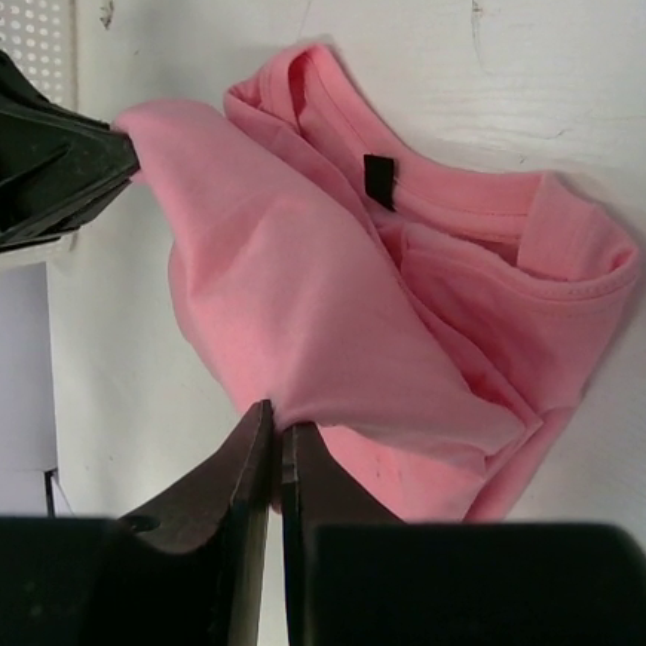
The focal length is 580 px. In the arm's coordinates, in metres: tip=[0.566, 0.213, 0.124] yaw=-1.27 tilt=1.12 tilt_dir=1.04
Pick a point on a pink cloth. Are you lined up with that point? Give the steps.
Pink cloth: at (443, 422)
Spot straight below the gripper: (493, 374)
Gap right in the picture ≈ 0.015 m (measured parallel to the ground, though from here the point appears left of the landing spot)
Gap up in the picture ≈ -0.007 m
Picture right, in the arm's axes = (cos(yaw), sin(yaw)) = (cos(-1.27), sin(-1.27)) = (0.296, -0.955)
Picture up, in the arm's axes = (-sin(yaw), cos(yaw)) = (0.955, 0.296)
Move = gap right * picture right + gap up * picture up = 0.015 * (0.296, -0.955) + (-0.007) * (0.955, 0.296) = (-0.002, -0.016) m
New position = tip + move = (0.566, 0.213) + (-0.002, -0.016) = (0.564, 0.197) m
Distance to move = sqrt((-0.002)^2 + (-0.016)^2) = 0.016 m
Lined up (within 0.02 m)? 0.016 < 0.02, so yes
